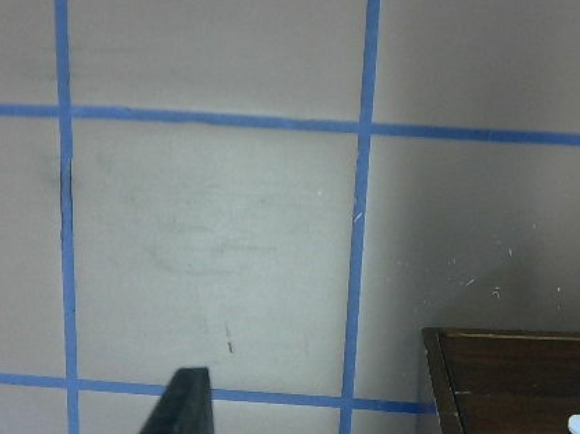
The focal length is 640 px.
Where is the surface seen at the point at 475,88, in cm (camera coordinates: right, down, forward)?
(14.2, -9.9, 48.3)

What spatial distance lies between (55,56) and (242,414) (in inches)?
12.98

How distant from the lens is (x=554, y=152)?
1.584 ft

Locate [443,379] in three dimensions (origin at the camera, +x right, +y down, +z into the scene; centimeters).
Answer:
(10.4, 11.1, 42.7)

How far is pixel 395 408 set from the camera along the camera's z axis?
21.29 inches

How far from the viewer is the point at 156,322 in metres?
0.554

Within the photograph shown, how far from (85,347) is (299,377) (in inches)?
7.25

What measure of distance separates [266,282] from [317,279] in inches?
1.66

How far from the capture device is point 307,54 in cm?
49.5

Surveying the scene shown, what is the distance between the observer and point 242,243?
1.742 feet

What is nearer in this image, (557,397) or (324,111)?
(557,397)

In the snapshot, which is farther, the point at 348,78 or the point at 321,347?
the point at 321,347

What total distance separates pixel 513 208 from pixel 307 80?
0.628ft

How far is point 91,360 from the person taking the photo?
22.39 inches

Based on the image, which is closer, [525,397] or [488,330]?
[525,397]

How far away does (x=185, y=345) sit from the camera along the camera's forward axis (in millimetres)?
554

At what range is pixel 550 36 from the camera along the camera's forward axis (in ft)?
1.535

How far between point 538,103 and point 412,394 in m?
0.261

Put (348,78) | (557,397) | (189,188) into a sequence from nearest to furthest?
(557,397), (348,78), (189,188)

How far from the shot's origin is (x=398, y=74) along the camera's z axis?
0.489m

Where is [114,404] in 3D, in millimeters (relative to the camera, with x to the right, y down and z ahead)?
(-151, 163, 574)

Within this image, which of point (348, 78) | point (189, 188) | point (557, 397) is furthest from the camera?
point (189, 188)

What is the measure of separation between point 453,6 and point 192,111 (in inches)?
8.54
